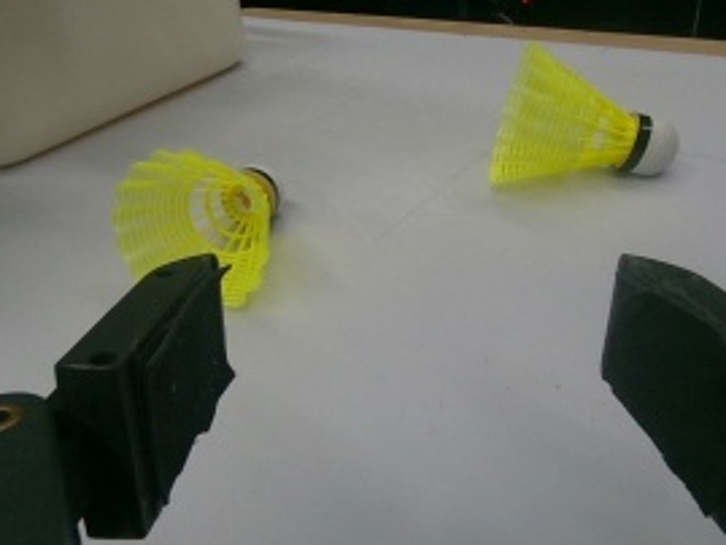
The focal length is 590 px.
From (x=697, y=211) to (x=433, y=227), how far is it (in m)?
0.112

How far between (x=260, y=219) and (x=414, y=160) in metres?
0.108

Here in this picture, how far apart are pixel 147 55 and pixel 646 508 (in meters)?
0.404

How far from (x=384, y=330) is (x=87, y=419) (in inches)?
5.78

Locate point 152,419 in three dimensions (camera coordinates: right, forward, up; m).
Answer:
(-0.026, 0.072, -0.018)

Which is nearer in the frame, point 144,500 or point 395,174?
point 144,500

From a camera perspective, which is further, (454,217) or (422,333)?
(454,217)

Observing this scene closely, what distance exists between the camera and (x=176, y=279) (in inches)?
3.59

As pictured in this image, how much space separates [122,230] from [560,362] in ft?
0.550

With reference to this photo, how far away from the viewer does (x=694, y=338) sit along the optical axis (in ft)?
0.257

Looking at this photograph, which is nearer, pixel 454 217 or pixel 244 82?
pixel 454 217

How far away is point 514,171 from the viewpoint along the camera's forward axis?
269mm

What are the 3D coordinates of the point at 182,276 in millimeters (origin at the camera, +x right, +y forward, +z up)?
(-28, 92, -1)

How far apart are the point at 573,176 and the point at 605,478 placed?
167 millimetres

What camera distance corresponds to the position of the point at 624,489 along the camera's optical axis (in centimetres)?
15.0

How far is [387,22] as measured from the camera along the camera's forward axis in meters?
0.561

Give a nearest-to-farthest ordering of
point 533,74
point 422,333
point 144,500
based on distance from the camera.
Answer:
point 144,500 < point 422,333 < point 533,74

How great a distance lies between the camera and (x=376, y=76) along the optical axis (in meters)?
0.430

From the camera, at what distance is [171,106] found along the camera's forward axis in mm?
429

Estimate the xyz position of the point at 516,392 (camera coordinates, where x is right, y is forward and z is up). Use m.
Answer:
(0.047, 0.180, -0.037)

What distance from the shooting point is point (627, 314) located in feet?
0.303

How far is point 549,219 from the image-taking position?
254 mm

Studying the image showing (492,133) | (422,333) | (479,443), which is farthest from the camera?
(492,133)
